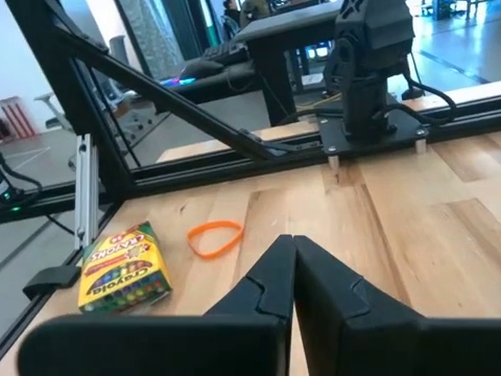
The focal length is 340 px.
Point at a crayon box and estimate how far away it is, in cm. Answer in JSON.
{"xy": [123, 275], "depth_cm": 29.8}
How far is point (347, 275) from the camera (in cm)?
7.6
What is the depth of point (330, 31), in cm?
83.2
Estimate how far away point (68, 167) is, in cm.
313.7
